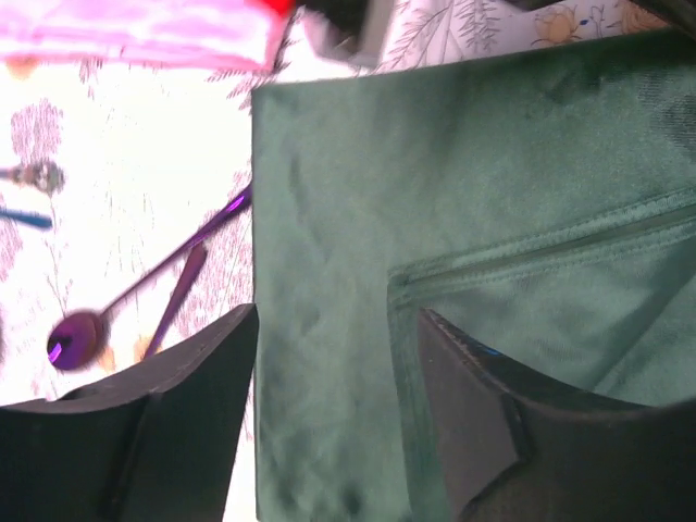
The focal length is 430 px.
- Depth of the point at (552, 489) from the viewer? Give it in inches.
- 2.4 inches
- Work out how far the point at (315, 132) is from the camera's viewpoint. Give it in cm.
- 24.0 centimeters
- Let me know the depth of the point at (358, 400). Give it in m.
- 0.232 meters
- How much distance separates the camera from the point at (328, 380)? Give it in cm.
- 23.8 centimeters
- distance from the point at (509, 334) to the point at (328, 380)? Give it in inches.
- 3.9 inches
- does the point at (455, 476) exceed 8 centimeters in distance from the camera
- yes
